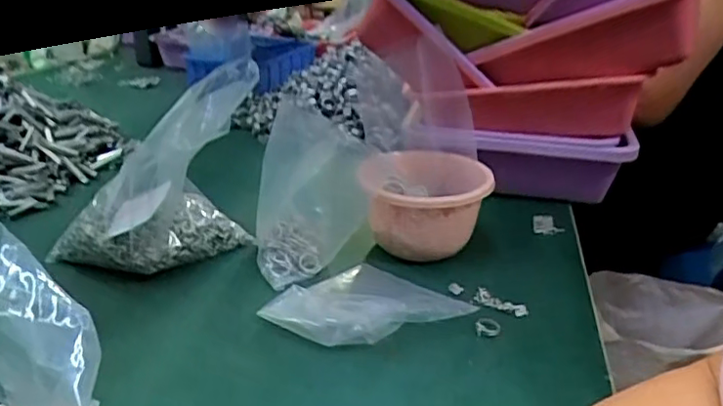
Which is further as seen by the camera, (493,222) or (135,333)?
(493,222)

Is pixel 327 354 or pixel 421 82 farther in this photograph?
pixel 421 82

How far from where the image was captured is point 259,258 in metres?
0.649

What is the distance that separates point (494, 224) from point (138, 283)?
401mm

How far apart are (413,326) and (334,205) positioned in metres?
0.171

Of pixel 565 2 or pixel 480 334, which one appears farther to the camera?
pixel 565 2

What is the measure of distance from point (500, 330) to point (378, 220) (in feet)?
0.549

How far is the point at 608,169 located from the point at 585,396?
344 millimetres

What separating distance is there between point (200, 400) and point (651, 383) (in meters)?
0.324

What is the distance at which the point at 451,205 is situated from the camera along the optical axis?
1.940ft

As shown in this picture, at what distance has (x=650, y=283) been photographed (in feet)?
3.476

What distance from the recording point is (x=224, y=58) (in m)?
1.556

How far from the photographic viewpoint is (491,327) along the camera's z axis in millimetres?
538

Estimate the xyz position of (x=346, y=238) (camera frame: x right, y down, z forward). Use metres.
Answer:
(-0.017, 0.039, 0.662)

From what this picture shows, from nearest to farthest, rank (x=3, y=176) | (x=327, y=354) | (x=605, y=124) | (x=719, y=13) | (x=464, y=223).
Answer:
(x=327, y=354)
(x=464, y=223)
(x=605, y=124)
(x=3, y=176)
(x=719, y=13)

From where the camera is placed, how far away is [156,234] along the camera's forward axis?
616 mm

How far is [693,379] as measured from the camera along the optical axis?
0.286 metres

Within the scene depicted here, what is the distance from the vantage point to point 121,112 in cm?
139.5

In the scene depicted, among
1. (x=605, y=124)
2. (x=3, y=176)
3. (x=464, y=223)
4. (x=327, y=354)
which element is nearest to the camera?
(x=327, y=354)

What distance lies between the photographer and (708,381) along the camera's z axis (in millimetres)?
282

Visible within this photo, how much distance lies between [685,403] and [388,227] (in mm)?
378

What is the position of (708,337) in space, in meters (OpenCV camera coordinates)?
(0.545, 0.211, 0.940)

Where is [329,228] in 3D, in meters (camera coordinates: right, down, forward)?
(-0.035, 0.028, 0.658)
